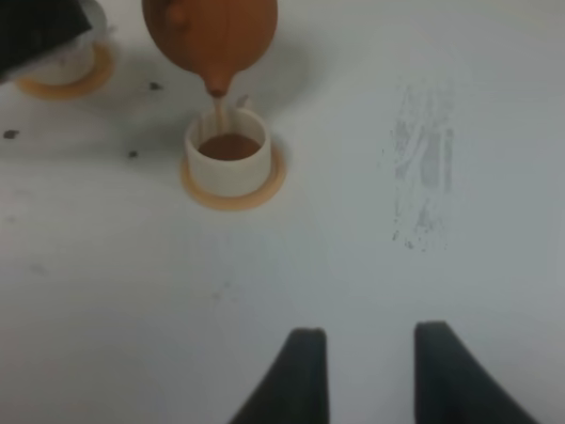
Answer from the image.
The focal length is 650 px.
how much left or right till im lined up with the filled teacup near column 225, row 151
For the filled teacup near column 225, row 151: 75 mm left.
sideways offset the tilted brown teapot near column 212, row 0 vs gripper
Should be 66 mm left.
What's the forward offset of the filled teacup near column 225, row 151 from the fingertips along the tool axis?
About 333 mm, forward only.
